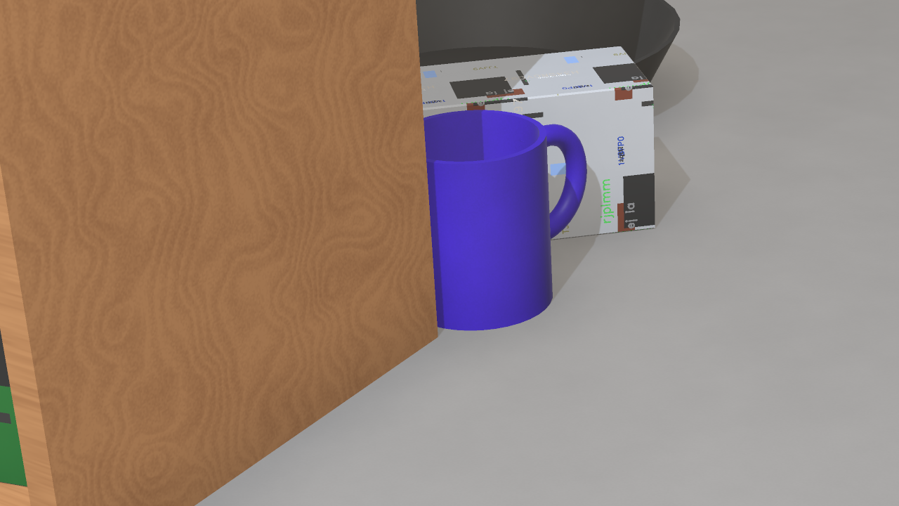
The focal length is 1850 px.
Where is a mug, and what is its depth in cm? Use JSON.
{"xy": [496, 214], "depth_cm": 79.2}
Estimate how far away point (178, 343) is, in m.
0.67
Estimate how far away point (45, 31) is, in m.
0.58
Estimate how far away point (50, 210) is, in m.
0.60
